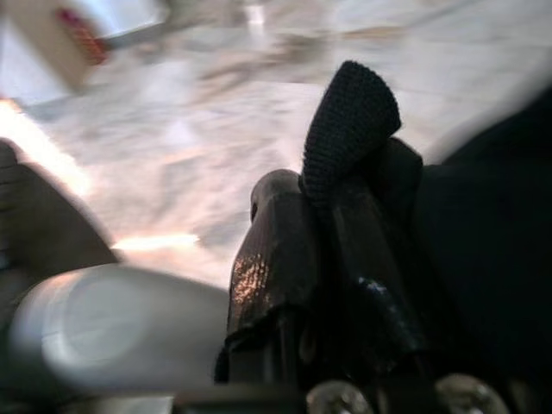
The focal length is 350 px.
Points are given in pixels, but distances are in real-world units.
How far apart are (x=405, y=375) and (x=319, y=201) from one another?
0.135 feet

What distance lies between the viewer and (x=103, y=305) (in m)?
0.261

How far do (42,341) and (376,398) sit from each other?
0.259 meters

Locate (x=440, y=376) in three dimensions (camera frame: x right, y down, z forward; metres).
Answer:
(0.035, 0.037, 0.073)

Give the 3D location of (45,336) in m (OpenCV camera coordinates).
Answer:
(-0.162, 0.094, 0.243)

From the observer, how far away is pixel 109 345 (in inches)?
9.69

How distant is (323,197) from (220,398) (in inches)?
1.76

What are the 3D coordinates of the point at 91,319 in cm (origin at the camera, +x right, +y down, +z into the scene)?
(-13.4, 8.5, 25.2)

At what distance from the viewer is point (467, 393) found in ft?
0.228

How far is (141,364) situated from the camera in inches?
9.88

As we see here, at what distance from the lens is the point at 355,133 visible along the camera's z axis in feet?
0.240

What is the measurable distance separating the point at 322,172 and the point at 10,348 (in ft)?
0.950

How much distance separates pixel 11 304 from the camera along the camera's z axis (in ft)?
0.929

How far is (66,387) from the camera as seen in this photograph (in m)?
0.244

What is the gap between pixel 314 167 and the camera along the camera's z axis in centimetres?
7.3

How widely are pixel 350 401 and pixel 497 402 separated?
1.25 inches

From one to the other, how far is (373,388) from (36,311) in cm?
27.6

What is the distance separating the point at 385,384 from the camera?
6.9 cm
